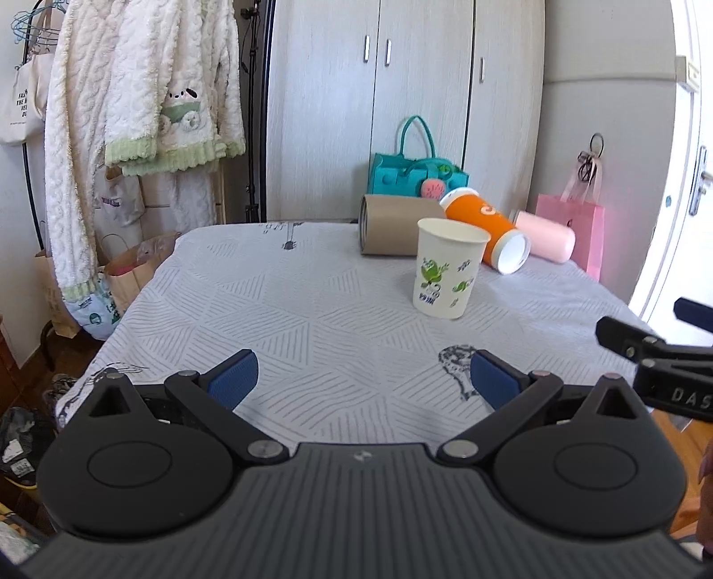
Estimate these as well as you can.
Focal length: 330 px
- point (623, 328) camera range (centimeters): 14
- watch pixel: not in the image
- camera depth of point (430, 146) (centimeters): 105
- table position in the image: (268, 312)
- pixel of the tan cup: (397, 232)
